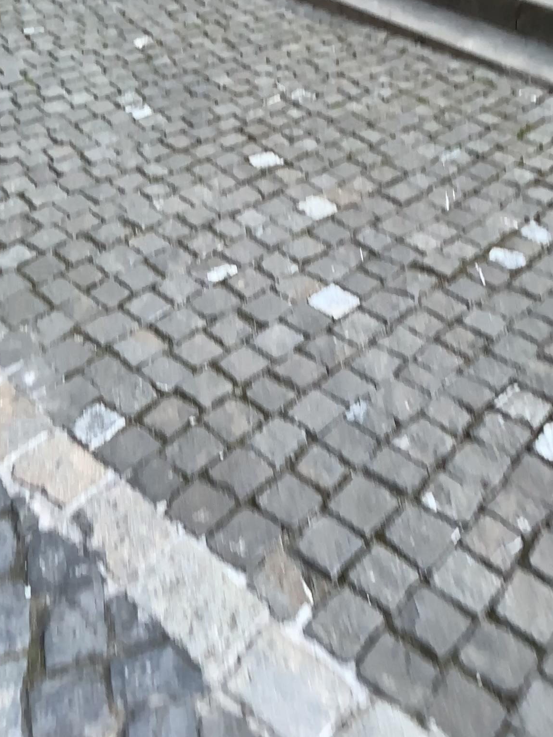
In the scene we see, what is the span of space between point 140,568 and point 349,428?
1.74 feet

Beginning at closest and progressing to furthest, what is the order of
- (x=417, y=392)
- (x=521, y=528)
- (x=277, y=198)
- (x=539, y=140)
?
(x=521, y=528) → (x=417, y=392) → (x=277, y=198) → (x=539, y=140)

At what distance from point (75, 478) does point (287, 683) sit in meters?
0.61

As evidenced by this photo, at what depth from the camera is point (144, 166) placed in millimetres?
2535

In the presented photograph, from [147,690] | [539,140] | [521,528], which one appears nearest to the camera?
[147,690]

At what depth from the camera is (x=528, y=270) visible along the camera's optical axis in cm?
209

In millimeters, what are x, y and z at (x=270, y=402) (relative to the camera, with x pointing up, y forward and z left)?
(-77, 1732, 15)

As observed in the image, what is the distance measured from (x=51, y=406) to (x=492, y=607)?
103 centimetres

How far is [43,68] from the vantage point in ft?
10.4

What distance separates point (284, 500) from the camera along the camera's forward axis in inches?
60.4

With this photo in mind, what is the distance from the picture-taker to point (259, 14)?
3676 mm

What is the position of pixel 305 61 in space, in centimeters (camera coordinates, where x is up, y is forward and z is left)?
(132, 321, -13)

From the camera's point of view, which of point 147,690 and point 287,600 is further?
point 287,600

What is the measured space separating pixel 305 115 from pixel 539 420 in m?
1.62

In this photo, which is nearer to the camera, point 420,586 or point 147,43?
point 420,586

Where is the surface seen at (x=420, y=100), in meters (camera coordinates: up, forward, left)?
(1.03, 2.90, -0.56)

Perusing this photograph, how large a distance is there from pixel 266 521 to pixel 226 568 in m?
0.12

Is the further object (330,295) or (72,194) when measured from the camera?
(72,194)

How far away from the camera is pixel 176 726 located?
1235 mm

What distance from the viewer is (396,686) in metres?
1.27

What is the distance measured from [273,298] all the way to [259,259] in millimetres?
186

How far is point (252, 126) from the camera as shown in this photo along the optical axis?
108 inches

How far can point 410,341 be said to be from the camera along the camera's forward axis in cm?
188
